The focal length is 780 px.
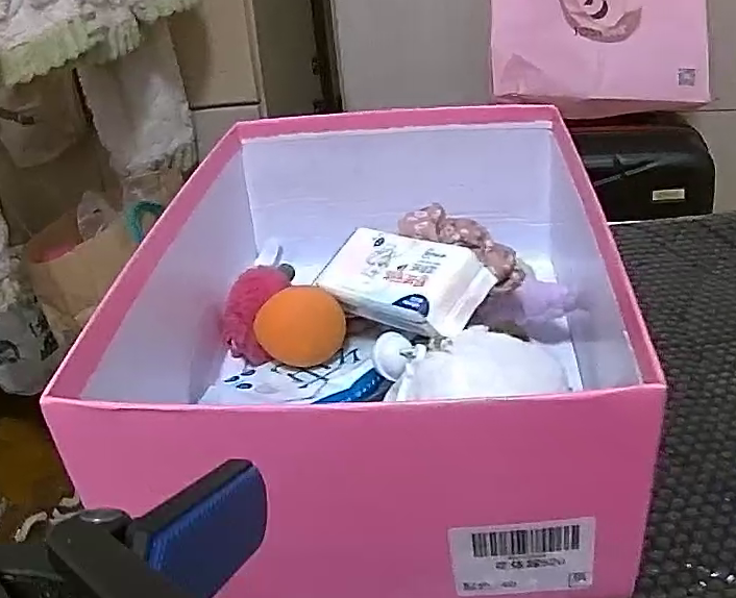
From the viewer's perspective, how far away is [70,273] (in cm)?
114.2

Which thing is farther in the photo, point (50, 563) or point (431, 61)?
point (431, 61)

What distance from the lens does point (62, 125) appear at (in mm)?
1388

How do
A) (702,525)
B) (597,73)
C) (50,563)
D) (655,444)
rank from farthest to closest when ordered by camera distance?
1. (597,73)
2. (702,525)
3. (655,444)
4. (50,563)

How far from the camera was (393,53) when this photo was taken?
119.0 cm

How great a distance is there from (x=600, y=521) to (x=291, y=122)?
0.32m

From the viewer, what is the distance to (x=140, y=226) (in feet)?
3.92

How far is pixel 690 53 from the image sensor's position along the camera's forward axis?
0.99 meters

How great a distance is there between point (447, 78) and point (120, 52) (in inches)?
20.43

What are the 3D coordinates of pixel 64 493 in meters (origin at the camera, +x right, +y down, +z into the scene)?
(-0.554, 0.341, 1.292)

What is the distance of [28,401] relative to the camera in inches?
61.13

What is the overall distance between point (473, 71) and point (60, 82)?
75.6 centimetres

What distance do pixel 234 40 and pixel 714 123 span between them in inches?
33.23

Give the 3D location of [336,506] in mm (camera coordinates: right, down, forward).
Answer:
(-12, 67, 248)

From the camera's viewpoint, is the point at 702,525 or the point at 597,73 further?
the point at 597,73

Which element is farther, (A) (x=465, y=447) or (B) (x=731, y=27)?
(B) (x=731, y=27)

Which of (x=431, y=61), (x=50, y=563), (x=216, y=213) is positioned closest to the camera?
(x=50, y=563)

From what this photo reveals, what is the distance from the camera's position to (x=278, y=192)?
1.640ft

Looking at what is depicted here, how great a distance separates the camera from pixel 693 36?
0.99 meters

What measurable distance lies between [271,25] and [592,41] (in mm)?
602

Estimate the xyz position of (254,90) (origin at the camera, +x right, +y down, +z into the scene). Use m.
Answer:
(-0.210, -0.371, 1.359)

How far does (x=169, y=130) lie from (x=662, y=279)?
106.4 centimetres

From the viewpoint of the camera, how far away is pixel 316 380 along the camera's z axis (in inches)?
14.34
